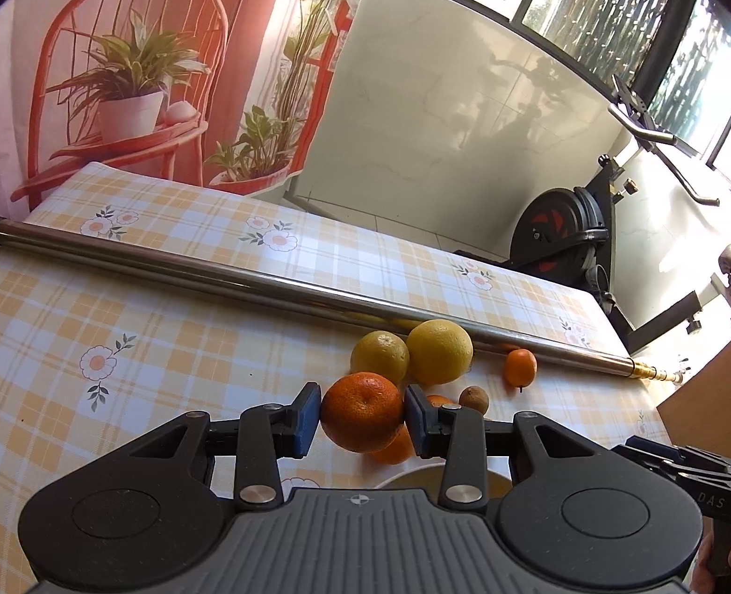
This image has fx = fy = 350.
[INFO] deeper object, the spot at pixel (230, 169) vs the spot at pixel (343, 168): The spot at pixel (343, 168).
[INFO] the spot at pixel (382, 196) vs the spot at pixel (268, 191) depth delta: 35.4 centimetres.
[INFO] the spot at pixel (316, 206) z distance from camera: 136.9 centimetres.
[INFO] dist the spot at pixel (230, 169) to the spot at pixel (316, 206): 55.6 centimetres.
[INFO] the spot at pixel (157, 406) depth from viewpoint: 20.0 centimetres.
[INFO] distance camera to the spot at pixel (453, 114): 119.7 centimetres.
